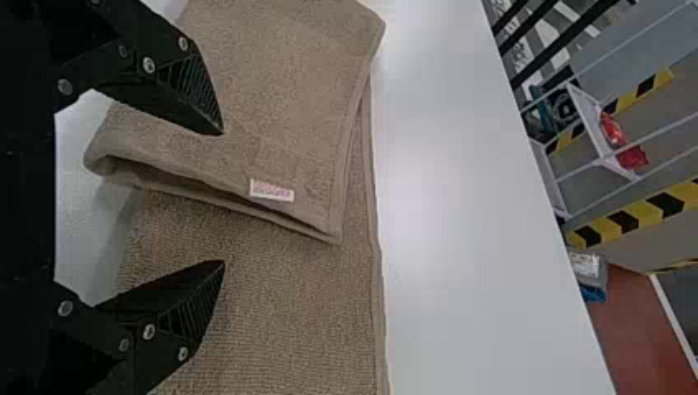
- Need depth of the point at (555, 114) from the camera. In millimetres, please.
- Approximately 2422 mm.
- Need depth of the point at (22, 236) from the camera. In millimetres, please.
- Approximately 96 mm.
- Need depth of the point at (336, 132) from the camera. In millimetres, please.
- Approximately 304 mm.
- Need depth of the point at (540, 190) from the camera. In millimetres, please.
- Approximately 465 mm.
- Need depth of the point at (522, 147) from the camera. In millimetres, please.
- Approximately 502 mm.
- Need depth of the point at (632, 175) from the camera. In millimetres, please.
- Approximately 1727 mm.
